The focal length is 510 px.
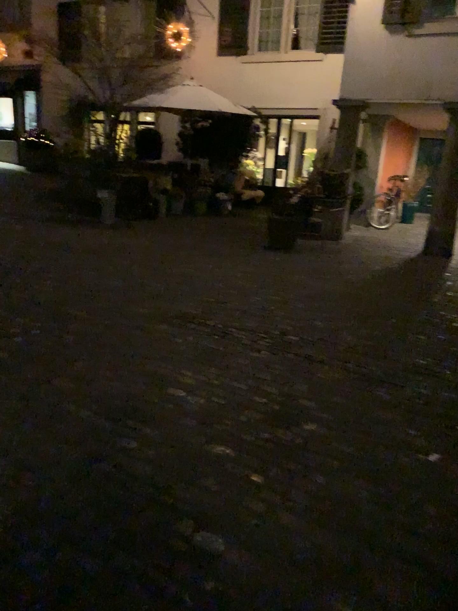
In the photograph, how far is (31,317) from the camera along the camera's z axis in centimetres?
363

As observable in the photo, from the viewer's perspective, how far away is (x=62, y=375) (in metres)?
2.84

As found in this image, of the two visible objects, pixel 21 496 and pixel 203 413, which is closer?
pixel 21 496

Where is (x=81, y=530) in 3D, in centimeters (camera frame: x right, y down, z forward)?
(-50, 79, 173)

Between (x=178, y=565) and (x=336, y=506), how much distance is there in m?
0.68

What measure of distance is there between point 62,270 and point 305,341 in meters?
2.54

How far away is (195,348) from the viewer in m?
3.44

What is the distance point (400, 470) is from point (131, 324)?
7.08ft

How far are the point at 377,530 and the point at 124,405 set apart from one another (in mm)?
1345

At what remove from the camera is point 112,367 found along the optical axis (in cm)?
301

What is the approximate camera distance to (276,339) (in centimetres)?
377

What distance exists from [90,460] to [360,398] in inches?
63.4

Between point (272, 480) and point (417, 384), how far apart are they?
155cm

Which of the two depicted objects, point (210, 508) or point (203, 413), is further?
point (203, 413)

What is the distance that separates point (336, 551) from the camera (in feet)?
5.77

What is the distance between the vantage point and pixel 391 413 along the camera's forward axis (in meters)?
2.85

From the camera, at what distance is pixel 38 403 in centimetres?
251

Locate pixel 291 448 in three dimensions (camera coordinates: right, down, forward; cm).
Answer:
(30, 70, 238)

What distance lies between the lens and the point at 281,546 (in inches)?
69.3

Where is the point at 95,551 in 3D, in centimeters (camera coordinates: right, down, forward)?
(-43, 83, 166)
